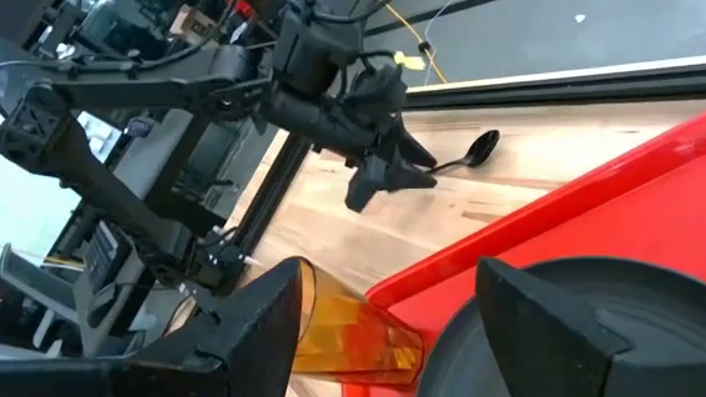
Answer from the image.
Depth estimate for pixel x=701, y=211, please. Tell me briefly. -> Pixel x=701, y=211 sits about 285 millimetres away.
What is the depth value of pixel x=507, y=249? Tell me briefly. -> It's roughly 378 millimetres from the lens.
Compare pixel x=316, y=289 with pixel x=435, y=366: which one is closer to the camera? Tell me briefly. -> Pixel x=316, y=289 is nearer the lens.
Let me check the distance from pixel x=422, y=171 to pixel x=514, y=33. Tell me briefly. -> Roughly 1724 millimetres.
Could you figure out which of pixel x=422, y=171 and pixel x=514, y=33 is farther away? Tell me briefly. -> Looks like pixel x=514, y=33.
